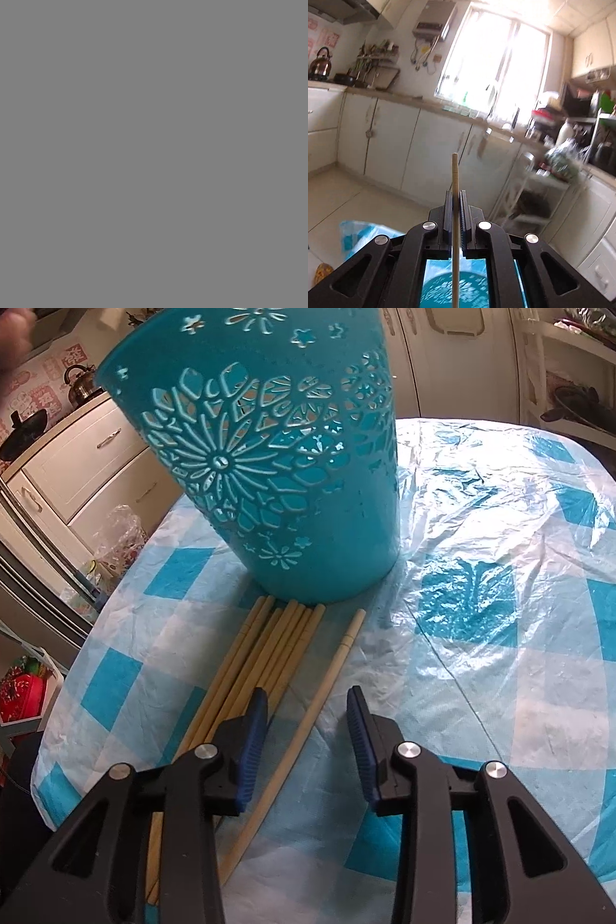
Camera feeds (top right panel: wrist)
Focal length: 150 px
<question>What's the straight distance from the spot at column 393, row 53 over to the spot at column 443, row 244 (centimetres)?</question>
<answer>That's roughly 185.9 centimetres.</answer>
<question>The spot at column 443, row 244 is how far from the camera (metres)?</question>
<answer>About 0.064 metres.</answer>
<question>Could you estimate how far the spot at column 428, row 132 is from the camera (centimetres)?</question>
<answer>I'd say 102.7 centimetres.</answer>
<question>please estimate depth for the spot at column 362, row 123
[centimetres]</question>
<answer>102.6 centimetres.</answer>
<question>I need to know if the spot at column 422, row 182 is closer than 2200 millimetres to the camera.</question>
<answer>Yes</answer>
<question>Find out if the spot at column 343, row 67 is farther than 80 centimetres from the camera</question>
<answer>Yes</answer>
